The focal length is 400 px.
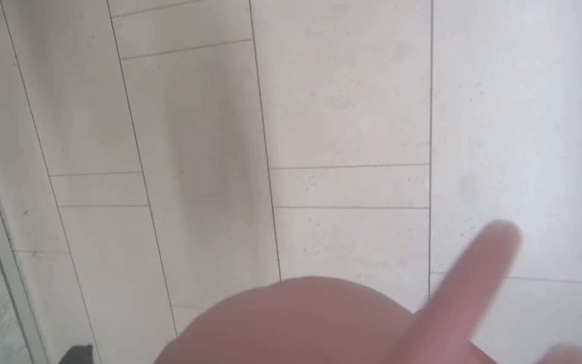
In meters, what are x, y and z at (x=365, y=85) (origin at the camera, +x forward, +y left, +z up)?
(0.349, -0.056, 0.074)

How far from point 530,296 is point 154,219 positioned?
34.0cm

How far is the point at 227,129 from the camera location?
1.231ft

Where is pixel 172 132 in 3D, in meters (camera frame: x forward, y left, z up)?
(0.380, 0.117, 0.044)

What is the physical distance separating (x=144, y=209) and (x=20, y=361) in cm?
25.6

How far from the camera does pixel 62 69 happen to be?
361 mm

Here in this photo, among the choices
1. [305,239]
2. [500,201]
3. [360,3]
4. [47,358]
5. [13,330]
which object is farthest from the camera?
[47,358]

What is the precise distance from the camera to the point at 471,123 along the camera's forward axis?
1.165 feet

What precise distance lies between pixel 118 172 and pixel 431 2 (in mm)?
318

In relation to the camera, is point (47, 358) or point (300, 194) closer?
point (300, 194)

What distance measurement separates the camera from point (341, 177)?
1.260 ft

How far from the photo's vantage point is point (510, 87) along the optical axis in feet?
1.122

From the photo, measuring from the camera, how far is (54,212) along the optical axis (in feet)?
1.422

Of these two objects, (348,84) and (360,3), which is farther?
(348,84)

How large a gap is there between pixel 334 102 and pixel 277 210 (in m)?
0.112

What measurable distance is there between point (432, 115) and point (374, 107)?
0.042m

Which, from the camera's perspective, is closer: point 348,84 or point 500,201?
point 348,84

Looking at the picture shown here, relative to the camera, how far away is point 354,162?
378mm

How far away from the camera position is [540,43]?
0.328 meters

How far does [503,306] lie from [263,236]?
0.206m

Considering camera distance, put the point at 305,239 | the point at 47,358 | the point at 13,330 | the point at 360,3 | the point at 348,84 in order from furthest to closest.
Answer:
the point at 47,358
the point at 13,330
the point at 305,239
the point at 348,84
the point at 360,3

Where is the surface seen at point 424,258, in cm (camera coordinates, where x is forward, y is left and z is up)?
(40.8, -10.9, -6.0)

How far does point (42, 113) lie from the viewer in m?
0.382
